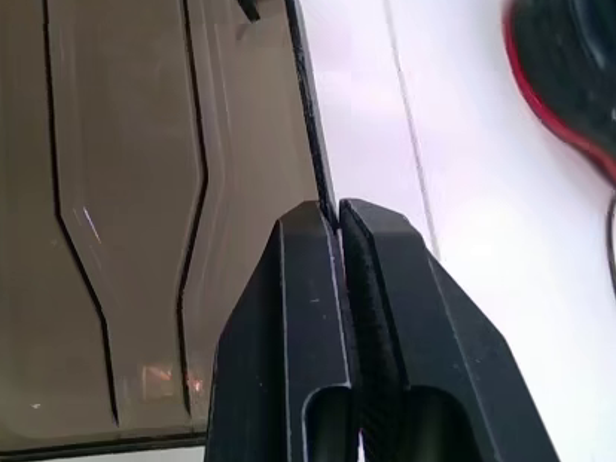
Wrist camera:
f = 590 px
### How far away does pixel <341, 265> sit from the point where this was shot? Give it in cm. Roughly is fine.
Looks like 8 centimetres.

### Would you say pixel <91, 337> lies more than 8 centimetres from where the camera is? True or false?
true

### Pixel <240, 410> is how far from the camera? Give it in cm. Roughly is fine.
It's 6 centimetres away.

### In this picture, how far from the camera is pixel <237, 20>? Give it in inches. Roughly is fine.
5 inches or so.

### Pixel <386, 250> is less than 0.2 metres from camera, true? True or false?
true

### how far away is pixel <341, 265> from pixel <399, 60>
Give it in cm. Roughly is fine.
25 centimetres or so.

